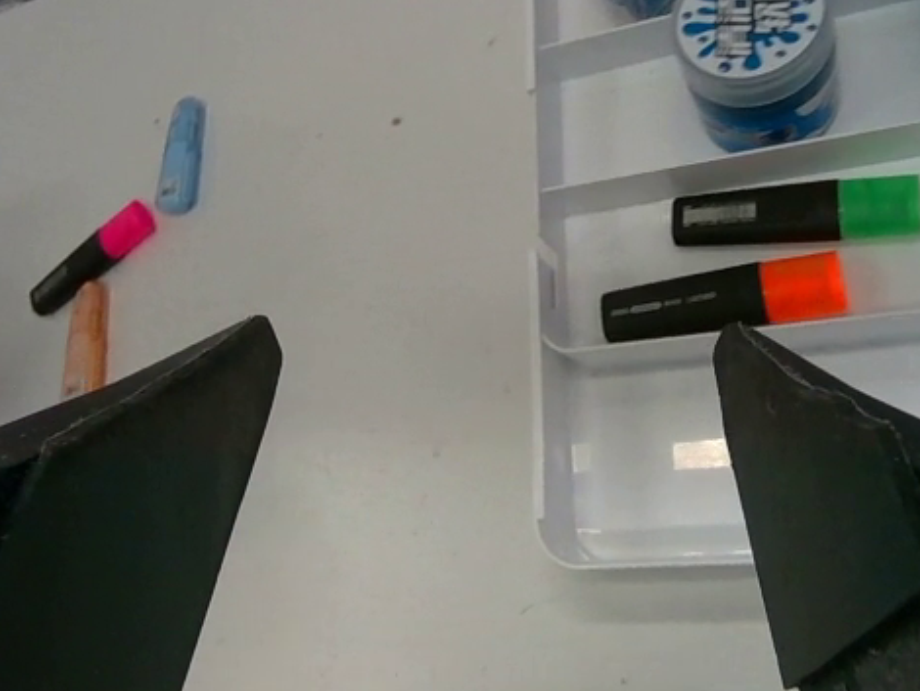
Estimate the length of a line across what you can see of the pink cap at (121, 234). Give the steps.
Physical size ≈ 3.7 cm
Endpoints: (104, 248), (148, 212)
Size in the image = √((148 - 104)² + (248 - 212)²) = 57 px
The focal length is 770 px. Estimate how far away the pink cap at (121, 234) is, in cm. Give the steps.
Distance from the camera = focal length · physical size / size in the image = 770 · 3.7 / 57 = 50.0 cm
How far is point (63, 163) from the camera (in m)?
0.575
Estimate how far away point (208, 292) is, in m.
0.474
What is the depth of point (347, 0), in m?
0.512
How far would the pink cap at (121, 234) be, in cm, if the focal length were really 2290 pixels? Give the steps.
Distance from the camera = focal length · physical size / size in the image = 2290 · 3.7 / 57 = 148.6 cm
